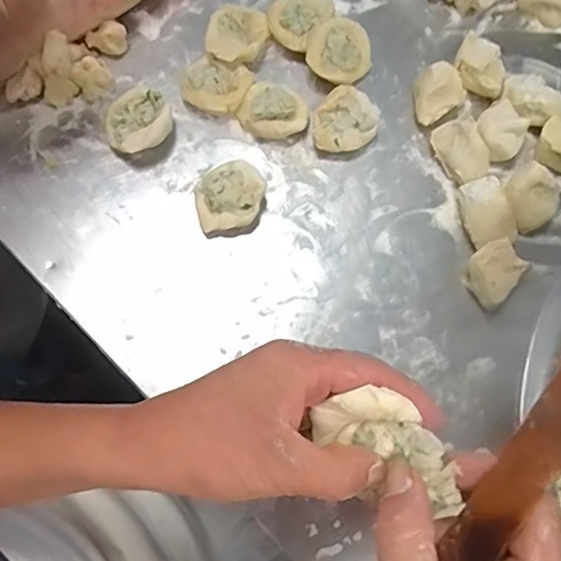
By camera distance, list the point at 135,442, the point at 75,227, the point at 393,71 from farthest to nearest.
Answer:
the point at 393,71, the point at 75,227, the point at 135,442

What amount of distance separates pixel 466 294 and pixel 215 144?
234 millimetres

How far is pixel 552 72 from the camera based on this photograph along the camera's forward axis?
19.63 inches

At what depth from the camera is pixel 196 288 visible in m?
0.444

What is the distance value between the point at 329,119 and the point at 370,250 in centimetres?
11.0

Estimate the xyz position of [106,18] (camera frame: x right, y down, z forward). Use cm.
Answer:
(-14.7, -22.1, 48.2)

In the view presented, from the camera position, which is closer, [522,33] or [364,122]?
[364,122]

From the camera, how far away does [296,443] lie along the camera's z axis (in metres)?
0.266

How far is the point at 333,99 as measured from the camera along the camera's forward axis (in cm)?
46.1

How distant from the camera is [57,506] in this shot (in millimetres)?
441

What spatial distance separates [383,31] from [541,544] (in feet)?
1.383

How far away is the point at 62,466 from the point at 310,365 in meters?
0.128

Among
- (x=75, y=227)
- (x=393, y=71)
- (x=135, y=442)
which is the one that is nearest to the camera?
(x=135, y=442)

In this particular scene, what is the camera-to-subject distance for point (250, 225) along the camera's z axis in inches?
18.23

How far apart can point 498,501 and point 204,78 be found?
371mm

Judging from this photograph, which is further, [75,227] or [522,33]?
[522,33]

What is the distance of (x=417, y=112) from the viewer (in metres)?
0.471

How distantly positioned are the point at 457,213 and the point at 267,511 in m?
0.269

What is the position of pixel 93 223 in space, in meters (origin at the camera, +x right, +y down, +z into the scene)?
(-0.150, -0.046, 0.456)

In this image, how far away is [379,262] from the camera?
456 millimetres

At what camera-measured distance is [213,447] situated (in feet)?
0.844

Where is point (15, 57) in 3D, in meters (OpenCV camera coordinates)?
(-0.205, -0.173, 0.439)

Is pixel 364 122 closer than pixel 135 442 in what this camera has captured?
No
